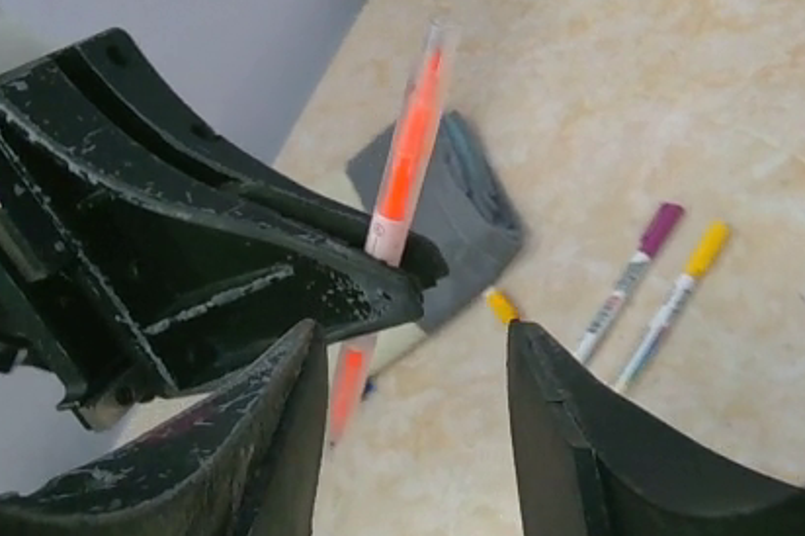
<question>Rotate the picture 90 degrees anticlockwise: which edge, bottom or top, is the magenta-capped pen seen at column 635, row 272 now closer to?
Options: bottom | top</question>
<answer>top</answer>
<question>If a scanner read the photo column by column starting from the left, which would it reach first: the orange pen seen at column 411, row 134 or the magenta-capped pen seen at column 635, row 272?
Options: the magenta-capped pen | the orange pen</question>
<answer>the orange pen</answer>
<question>Turning the camera which way, left or right, would fail to move the yellow-capped pen seen at column 675, row 298 toward the centre of the frame?
Options: right | left</question>
<answer>left</answer>
<question>To carry the orange pen seen at column 411, row 134 over to the yellow-capped pen seen at column 675, row 298, should the arm head toward the left side of the frame?
Options: no | yes</question>
<answer>no</answer>
